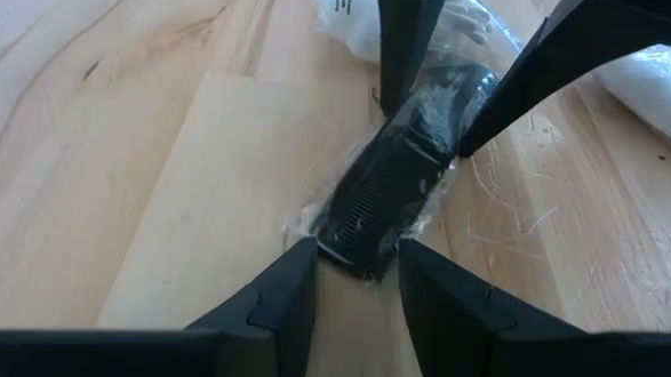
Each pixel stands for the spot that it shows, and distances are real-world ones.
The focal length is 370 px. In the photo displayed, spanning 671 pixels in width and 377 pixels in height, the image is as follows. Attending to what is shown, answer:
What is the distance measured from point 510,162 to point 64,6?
171 millimetres

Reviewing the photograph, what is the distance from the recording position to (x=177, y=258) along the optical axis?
0.087 metres

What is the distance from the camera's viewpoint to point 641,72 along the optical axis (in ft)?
0.462

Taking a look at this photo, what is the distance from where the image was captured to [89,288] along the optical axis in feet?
0.277

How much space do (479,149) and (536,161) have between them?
0.066 feet

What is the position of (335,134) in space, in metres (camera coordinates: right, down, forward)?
(0.000, -0.017, 0.119)

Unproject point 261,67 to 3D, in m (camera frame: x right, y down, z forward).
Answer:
(-0.026, -0.042, 0.129)

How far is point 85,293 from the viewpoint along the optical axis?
0.274ft

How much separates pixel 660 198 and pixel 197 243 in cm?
14.9

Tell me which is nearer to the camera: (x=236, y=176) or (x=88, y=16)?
(x=236, y=176)

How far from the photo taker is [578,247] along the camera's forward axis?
11.1 cm

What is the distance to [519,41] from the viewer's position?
0.522ft

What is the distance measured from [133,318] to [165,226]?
22 mm

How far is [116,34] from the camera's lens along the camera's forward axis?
0.432ft

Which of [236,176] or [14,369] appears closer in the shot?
[14,369]

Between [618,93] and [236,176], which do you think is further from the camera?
[618,93]

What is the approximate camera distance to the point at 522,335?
0.056 meters

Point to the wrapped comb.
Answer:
(390,184)
